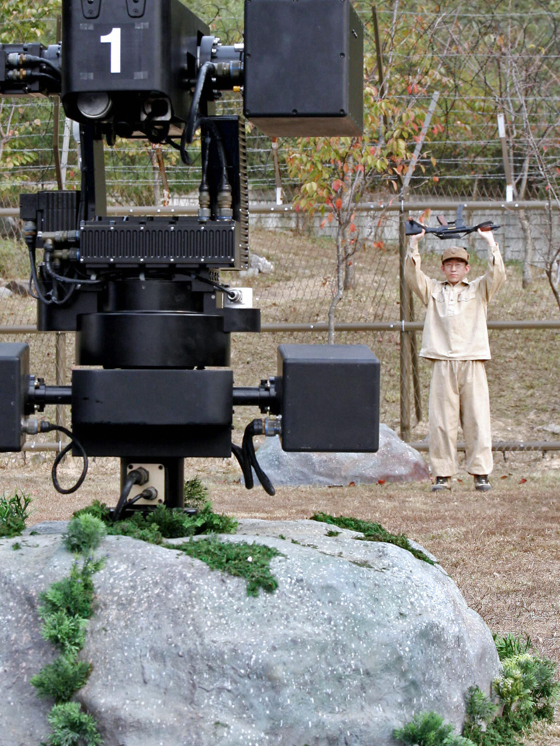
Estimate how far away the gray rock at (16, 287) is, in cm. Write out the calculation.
Opposite edges: (4, 286), (28, 292)
Physical size: about 24.3 cm
Size in the image = sqrt((28 - 4)^2 + (292 - 286)^2) = 25 px
Focal length: about 2090 px
Depth = focal length * physical size / size in the image = 2090 * 24.3 / 25 = 2031.5 cm
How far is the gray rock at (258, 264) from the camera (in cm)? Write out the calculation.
Opposite edges: (239, 272), (273, 266)
Physical size: about 33.2 cm
Size in the image = sqrt((273 - 239)^2 + (272 - 266)^2) = 35 px
Depth = focal length * physical size / size in the image = 2090 * 33.2 / 35 = 1982.5 cm
